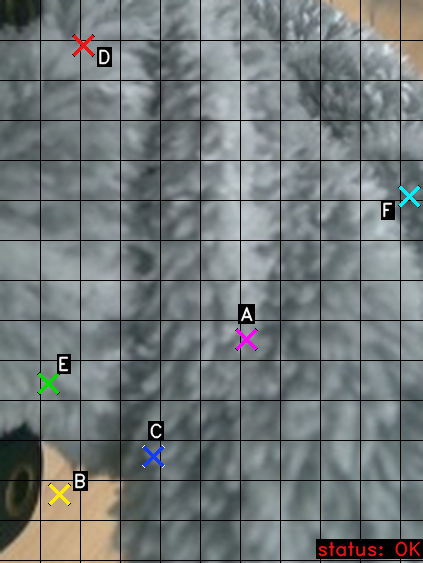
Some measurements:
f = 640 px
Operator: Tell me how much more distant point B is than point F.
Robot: 15.8 cm
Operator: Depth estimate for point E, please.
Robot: 6.5 cm
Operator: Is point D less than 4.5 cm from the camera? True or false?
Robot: false
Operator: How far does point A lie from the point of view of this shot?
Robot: 6.6 cm
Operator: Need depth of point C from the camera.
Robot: 6.5 cm
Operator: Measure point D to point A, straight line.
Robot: 3.7 cm
